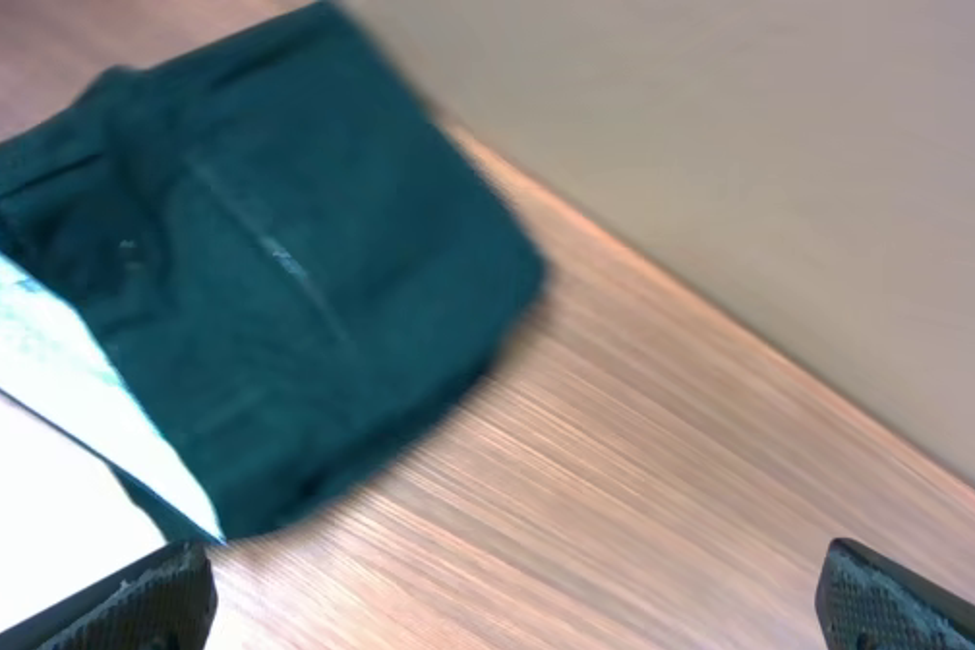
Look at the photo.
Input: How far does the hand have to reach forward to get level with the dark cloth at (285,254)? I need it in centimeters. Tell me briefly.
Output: 24.9 centimetres more.
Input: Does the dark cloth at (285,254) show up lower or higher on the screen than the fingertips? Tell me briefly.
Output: In the picture, the dark cloth at (285,254) appears higher than the fingertips.
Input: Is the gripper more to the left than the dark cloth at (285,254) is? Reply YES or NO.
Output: NO
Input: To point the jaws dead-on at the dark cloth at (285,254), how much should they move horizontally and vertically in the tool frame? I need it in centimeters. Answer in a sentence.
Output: The gripper should go 12.5 centimetres to the left and 2.8 centimetres down.
